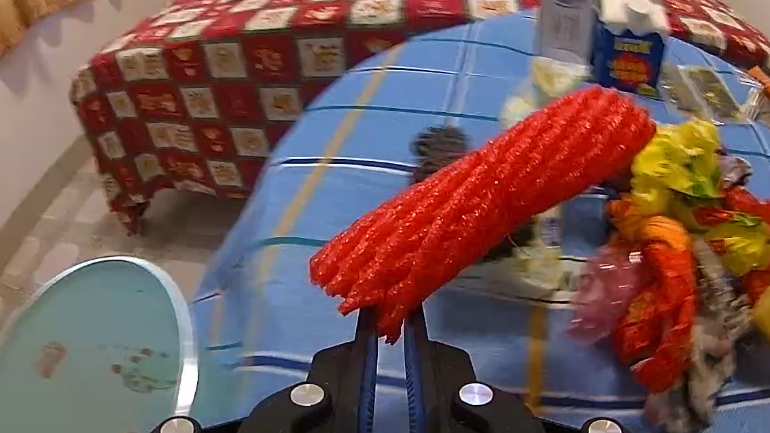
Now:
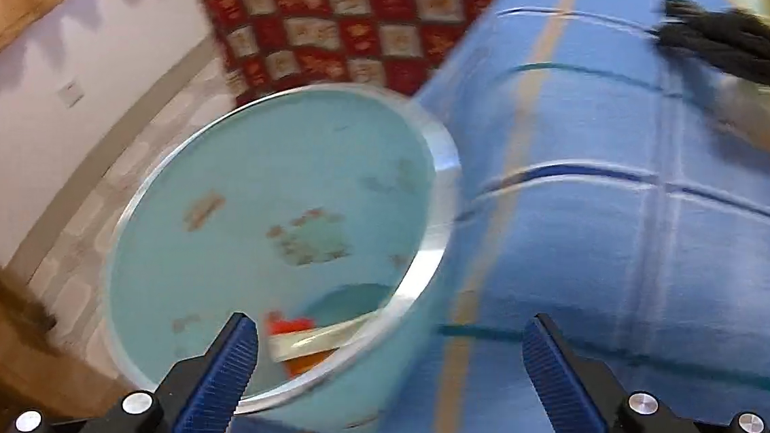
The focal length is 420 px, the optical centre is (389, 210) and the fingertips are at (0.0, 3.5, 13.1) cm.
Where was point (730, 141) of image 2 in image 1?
[470, 301]
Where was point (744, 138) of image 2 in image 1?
[491, 293]
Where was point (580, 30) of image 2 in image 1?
[334, 185]
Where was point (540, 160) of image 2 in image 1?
[258, 347]
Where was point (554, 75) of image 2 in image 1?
[288, 253]
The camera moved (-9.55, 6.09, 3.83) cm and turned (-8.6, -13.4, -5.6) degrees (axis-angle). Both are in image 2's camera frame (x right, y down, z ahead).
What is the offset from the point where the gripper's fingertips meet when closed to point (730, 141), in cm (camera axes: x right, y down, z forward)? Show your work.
In image 1: (470, 301)
Lens distortion: too large to triangulate
Estimated depth ≈ 16.4 cm
Right of the camera ≈ 17.9 cm
Down from the camera ≈ -3.6 cm
From the fingertips = (right, down, depth) - fingertips = (17.9, -3.6, 16.4) - (0.0, 3.5, 13.1) = (17.9, -7.1, 3.3) cm
Between the fingers? no
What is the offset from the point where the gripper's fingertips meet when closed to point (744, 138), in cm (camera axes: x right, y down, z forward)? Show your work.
In image 1: (491, 293)
Lens distortion: too large to triangulate
Estimated depth ≈ 16.5 cm
Right of the camera ≈ 19.4 cm
Down from the camera ≈ -4.0 cm
From the fingertips = (right, down, depth) - fingertips = (19.4, -4.0, 16.5) - (0.0, 3.5, 13.1) = (19.4, -7.5, 3.4) cm
Between the fingers? no
